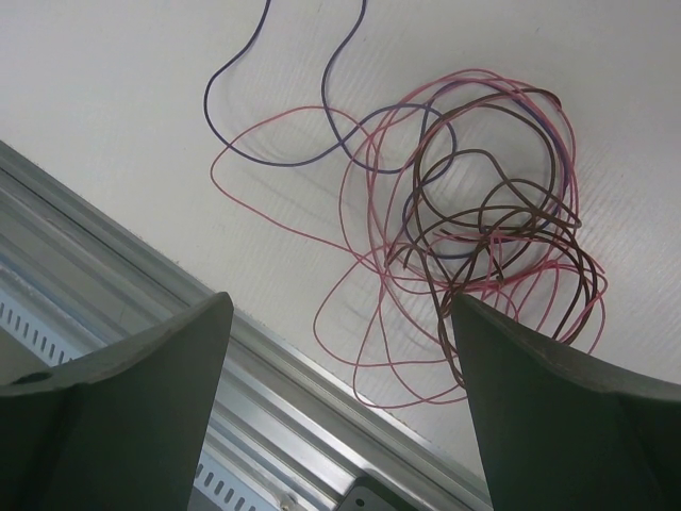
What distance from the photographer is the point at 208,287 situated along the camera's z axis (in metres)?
0.305

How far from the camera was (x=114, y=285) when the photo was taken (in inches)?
13.23

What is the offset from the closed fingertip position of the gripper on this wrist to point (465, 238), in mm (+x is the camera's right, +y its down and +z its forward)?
(71, -30, 84)

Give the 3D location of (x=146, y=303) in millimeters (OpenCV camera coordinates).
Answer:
(-155, 34, 328)

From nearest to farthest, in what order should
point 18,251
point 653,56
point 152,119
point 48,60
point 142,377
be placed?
1. point 142,377
2. point 653,56
3. point 152,119
4. point 48,60
5. point 18,251

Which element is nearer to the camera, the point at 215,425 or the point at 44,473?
the point at 44,473

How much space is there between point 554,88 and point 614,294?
0.111 metres

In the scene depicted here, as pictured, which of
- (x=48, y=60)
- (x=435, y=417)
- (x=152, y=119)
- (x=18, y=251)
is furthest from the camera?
(x=18, y=251)

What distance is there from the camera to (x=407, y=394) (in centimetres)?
26.9

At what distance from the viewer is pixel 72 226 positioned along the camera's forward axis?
340mm

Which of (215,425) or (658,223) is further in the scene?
(215,425)

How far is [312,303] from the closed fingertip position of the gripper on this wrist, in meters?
0.130

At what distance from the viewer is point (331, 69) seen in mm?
244

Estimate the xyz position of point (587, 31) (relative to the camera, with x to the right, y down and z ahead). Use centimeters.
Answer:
(11.9, -11.1, 19.9)

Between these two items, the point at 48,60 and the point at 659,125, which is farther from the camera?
the point at 48,60

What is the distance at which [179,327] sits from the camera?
109mm

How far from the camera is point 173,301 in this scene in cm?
31.9

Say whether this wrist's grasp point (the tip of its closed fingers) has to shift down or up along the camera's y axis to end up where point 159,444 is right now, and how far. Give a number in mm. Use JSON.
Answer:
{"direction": "down", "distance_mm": 25}

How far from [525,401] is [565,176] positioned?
0.529 ft

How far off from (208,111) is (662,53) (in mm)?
253

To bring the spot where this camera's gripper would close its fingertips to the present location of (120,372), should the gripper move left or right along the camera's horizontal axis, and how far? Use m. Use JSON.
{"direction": "left", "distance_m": 0.042}

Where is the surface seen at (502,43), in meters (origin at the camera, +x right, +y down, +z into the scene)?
(0.083, -0.112, 0.212)

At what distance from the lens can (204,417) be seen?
0.125 metres

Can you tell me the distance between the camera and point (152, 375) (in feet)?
0.299

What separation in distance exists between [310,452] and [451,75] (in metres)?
0.266

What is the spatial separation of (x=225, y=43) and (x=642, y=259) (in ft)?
0.890

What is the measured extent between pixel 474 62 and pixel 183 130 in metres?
0.192
